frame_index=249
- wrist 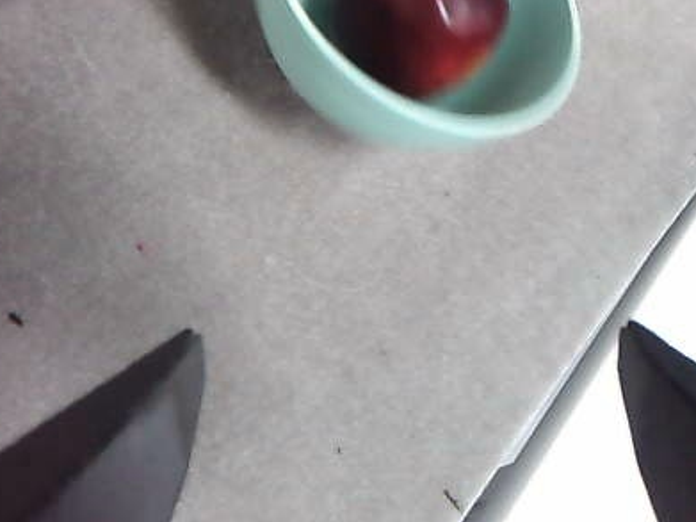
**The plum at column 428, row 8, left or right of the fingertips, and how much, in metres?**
Right by 0.004 m

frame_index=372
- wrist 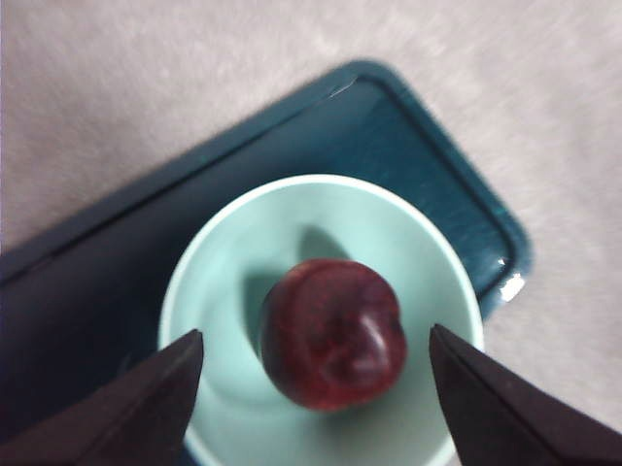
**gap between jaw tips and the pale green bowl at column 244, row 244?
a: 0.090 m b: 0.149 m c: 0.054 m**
a

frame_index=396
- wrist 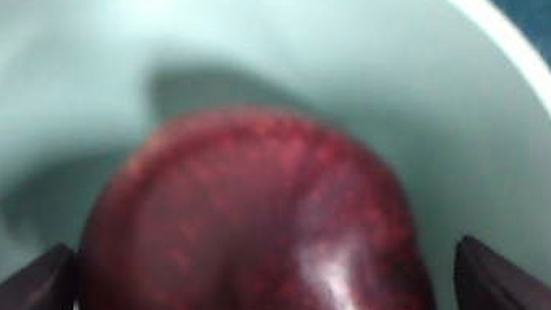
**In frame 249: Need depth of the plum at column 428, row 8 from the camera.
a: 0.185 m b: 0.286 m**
b

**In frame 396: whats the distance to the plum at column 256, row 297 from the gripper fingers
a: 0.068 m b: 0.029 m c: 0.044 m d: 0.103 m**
b

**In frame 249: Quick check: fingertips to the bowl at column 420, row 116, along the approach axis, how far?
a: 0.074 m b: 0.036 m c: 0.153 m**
c

